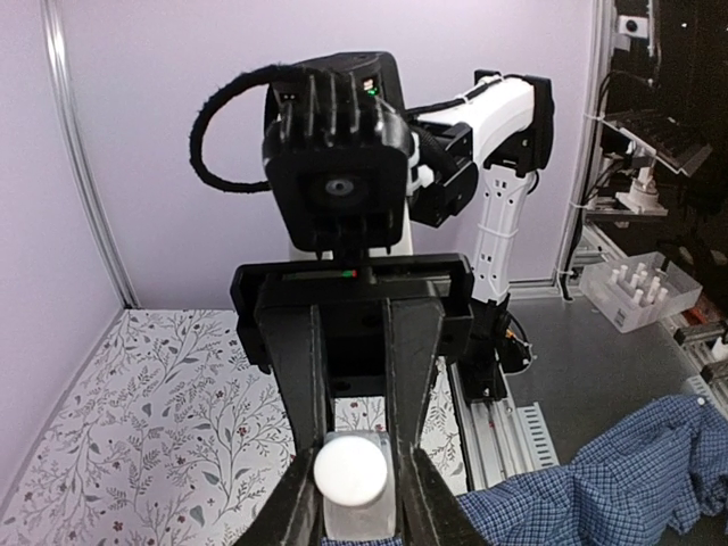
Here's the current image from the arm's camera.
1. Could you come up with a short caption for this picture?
Robot grippers meeting at a white-capped container
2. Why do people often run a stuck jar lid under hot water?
The heat makes the metal lid expand slightly, so it loosens and twists off more easily.
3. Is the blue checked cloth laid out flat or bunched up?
It's bunched up and wrinkled.
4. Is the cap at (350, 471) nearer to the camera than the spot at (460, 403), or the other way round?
cap at (350, 471)
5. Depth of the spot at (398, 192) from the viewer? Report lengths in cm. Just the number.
9.9
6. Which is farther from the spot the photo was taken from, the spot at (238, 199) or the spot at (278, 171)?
spot at (238, 199)
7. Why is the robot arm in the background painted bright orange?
It isn't orange; it's white and black.
